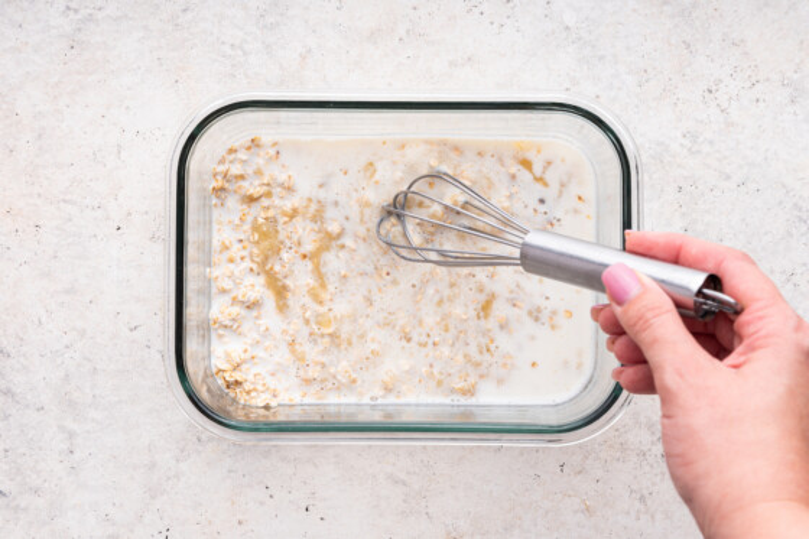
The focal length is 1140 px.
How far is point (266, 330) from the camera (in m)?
0.548
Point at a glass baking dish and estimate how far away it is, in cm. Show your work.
Location: (382, 124)
Endpoints: (169, 289), (637, 224)
Span in pixels = √((637 − 169)² + (289 − 224)²) = 472 px
Actual span ≈ 22.2 cm
Distance from the camera = focal length × actual span ÷ span in pixels = 1140 × 22.2 ÷ 472 = 53.6 cm
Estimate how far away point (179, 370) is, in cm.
52.7
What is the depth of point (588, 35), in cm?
55.7
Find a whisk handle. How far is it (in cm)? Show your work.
Location: (598, 259)
Endpoints: (523, 247), (740, 308)
Span in pixels = √((740 − 523)² + (308 − 247)²) = 225 px
Actual span ≈ 8.8 cm
Distance from the camera = focal length × actual span ÷ span in pixels = 1140 × 8.8 ÷ 225 = 44.6 cm
